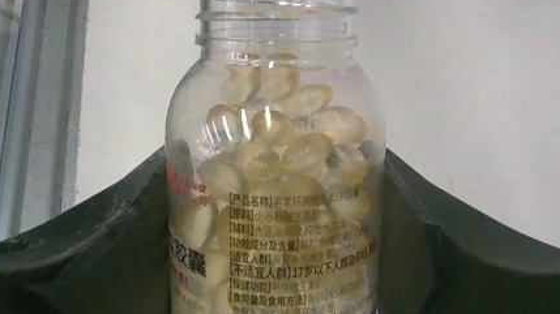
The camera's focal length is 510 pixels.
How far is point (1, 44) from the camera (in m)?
0.44
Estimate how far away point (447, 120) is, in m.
0.37
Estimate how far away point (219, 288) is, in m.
0.10
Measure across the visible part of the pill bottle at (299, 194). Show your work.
Real span ≈ 4.6 cm
Opposite edges: (169, 194), (380, 194)
Apparent span = 380 - 169 = 211 px
